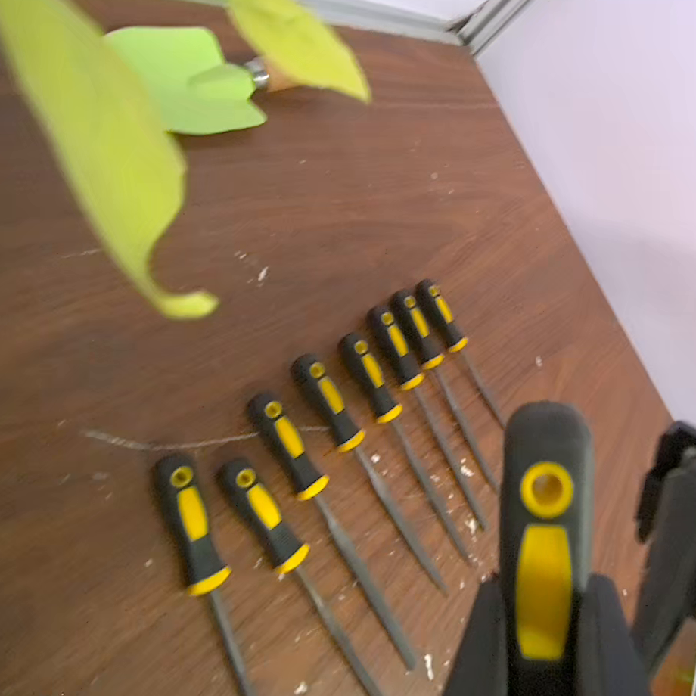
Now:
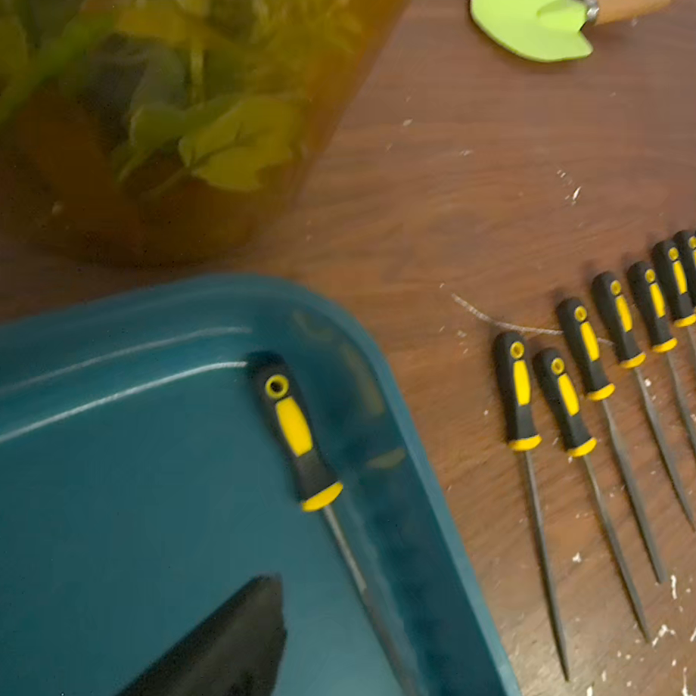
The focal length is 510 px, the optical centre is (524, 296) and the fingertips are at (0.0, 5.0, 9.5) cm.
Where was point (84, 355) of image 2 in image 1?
out of view
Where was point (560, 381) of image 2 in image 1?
[252, 494]
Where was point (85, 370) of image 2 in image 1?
out of view
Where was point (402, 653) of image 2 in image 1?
out of view
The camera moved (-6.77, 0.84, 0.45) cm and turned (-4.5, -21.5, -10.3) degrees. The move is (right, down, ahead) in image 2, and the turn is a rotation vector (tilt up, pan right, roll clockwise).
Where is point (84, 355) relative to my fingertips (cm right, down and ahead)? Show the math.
Match in image 1: out of view, so can't triangulate
Depth by eye ≈ 16.3 cm
Right of the camera ≈ -14.1 cm
Down from the camera ≈ 1.7 cm
Offset = (right, down, depth) - fingertips = (-14.1, 1.7, 16.3) - (0.0, 5.0, 9.5) = (-14.1, -3.3, 6.8) cm
Between the fingers? no
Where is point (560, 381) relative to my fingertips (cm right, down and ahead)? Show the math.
Match in image 1: (252, 494)
Lens distortion: small
Without the rotation = (252, 494) rotated by (4.5, 21.5, 10.3) degrees = (445, 400)
Parallax in x = 445 - 560 = -115 px
Pixels from centre = 445 - 524 = -79 px
Depth = (focal length · move right - pixels from centre · move ahead) / parallax = (510 · (-6.77) - (-79) · 0.45) / (-115) = (-3452.7 - (-35.55)) / (-115) = -3417.15 / (-115) = 29.7 cm
Right of the camera ≈ 2.1 cm
Down from the camera ≈ 4.6 cm
Offset = (right, down, depth) - fingertips = (2.1, 4.6, 29.7) - (0.0, 5.0, 9.5) = (2.1, -0.4, 20.2) cm
Between the fingers? no
